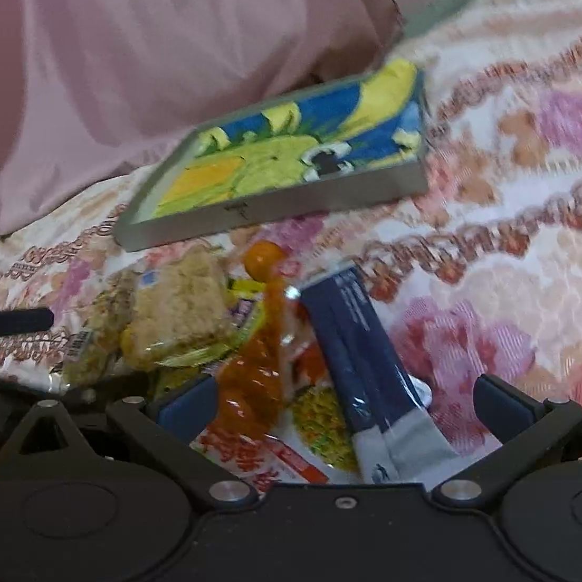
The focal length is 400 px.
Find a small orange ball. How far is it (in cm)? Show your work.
Position in the image: (263, 255)
Opposite edges: (250, 275), (274, 243)
Size in the image = sqrt((274 - 250)**2 + (275 - 243)**2) = 40 px
Real size ~ 3.1 cm
Depth = focal length * real size / size in the image = 400 * 3.1 / 40 = 31.0 cm
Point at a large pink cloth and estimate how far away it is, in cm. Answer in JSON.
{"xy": [76, 45], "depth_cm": 50.8}
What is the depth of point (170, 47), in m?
0.56
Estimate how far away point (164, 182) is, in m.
0.49
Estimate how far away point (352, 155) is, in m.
0.39
